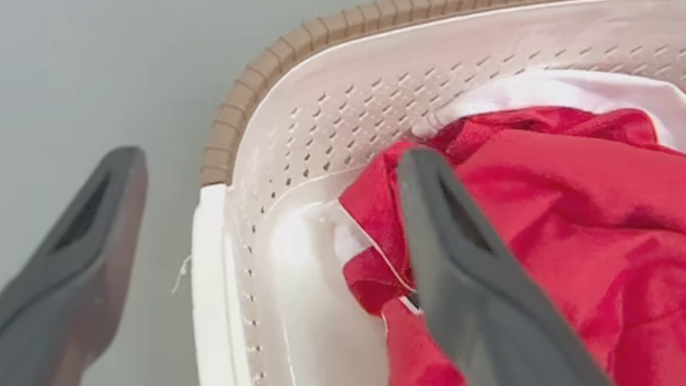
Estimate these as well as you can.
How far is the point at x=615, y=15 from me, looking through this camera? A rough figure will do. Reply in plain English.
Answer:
Somewhere near 11 inches.
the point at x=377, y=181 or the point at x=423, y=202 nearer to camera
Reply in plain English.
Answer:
Looks like the point at x=423, y=202.
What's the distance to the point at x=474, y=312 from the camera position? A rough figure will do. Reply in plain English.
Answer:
3 inches from the camera.
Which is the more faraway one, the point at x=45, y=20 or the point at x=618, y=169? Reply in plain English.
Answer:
It would be the point at x=45, y=20.
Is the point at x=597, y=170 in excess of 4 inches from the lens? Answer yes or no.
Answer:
yes
